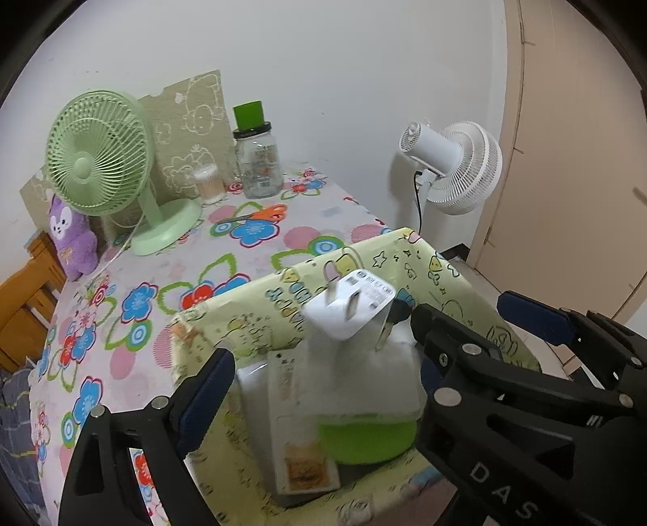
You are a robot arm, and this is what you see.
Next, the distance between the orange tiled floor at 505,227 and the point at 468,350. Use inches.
I can't answer that: there isn't an orange tiled floor in the photo.
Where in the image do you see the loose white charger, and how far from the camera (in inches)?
349,309, 5 in
